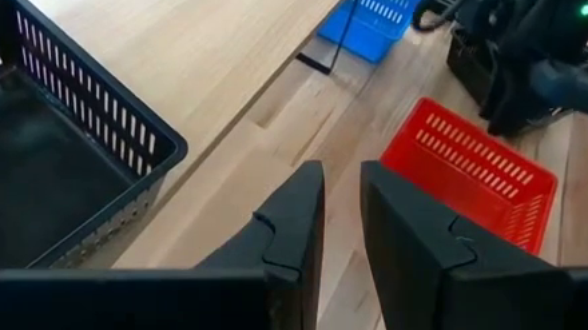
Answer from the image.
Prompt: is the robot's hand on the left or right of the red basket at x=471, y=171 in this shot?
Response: left

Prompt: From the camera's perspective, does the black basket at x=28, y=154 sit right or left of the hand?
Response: left

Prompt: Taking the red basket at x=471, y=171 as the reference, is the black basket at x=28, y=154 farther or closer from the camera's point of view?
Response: closer

